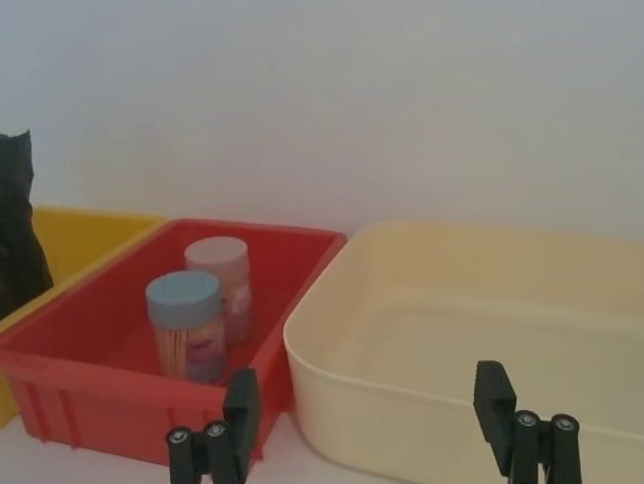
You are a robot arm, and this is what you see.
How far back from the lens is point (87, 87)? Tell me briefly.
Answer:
Point (87, 87) appears at a camera distance of 61.1 centimetres.
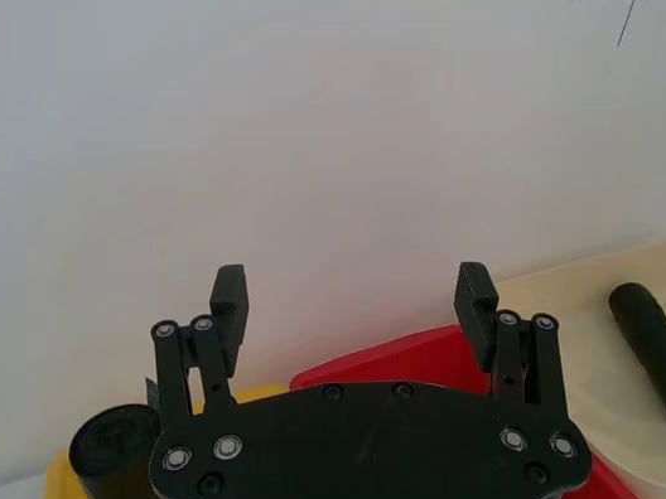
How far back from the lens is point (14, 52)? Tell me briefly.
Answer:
Point (14, 52) appears at a camera distance of 30.6 centimetres.
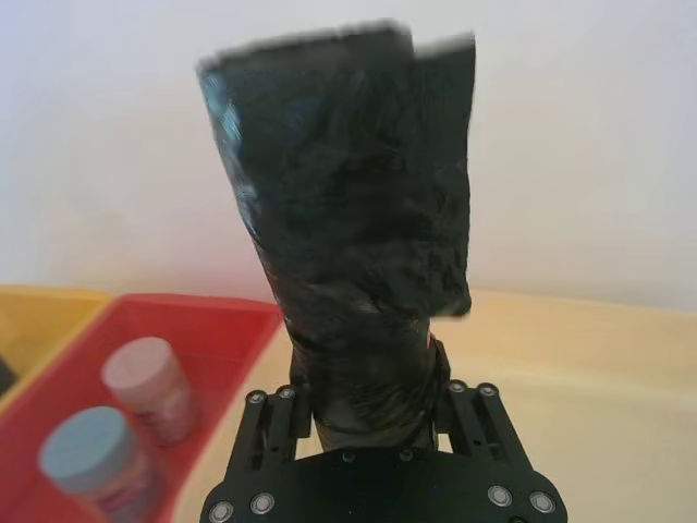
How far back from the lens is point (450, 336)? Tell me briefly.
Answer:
Point (450, 336) appears at a camera distance of 39.9 centimetres.
